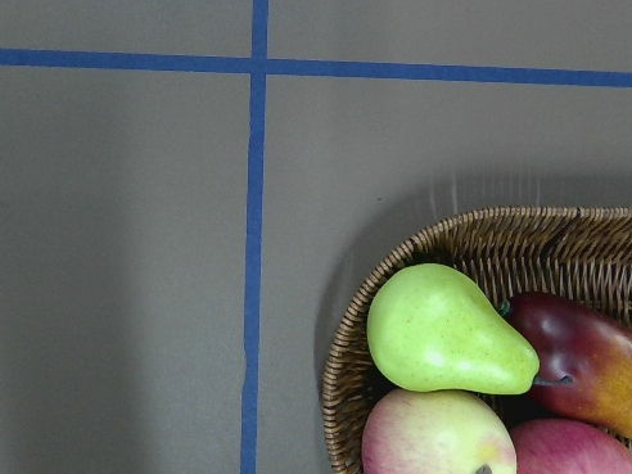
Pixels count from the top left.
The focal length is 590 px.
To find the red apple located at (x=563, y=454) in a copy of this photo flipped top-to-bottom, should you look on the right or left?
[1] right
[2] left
1
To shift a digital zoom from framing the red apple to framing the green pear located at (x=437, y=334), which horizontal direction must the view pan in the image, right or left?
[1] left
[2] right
1
